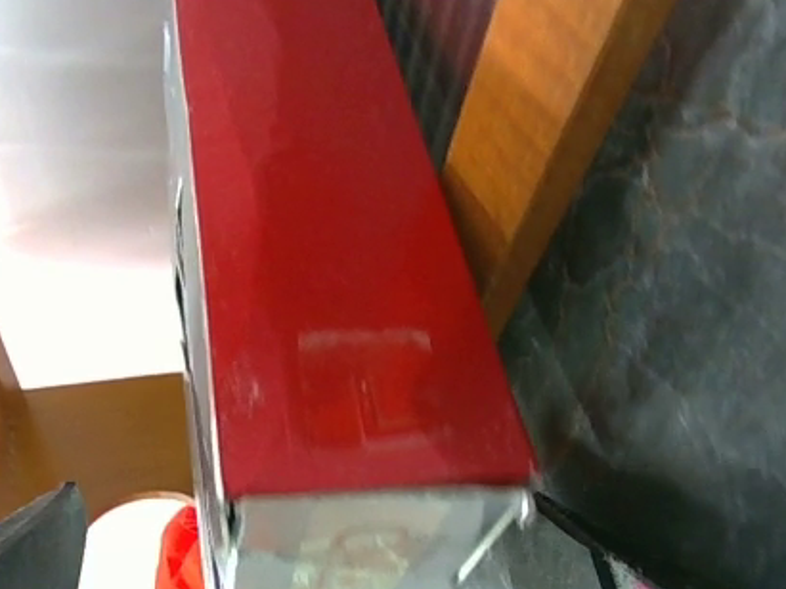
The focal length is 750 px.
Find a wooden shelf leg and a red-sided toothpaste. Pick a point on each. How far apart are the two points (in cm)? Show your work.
Wooden shelf leg: pixel (567, 113), depth ~ 9.3 cm
Red-sided toothpaste: pixel (327, 266), depth ~ 10.6 cm
Difference in the image plane ~ 3.4 cm
Depth difference = 10.6 - 9.3 = 1.3 cm
Total distance = sqrt(difference in the image plane**2 + depth difference**2) = sqrt(3.4**2 + 1.3**2) = 3.6 cm
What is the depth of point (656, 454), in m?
0.119
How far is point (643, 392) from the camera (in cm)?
12.1
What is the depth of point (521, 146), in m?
0.103
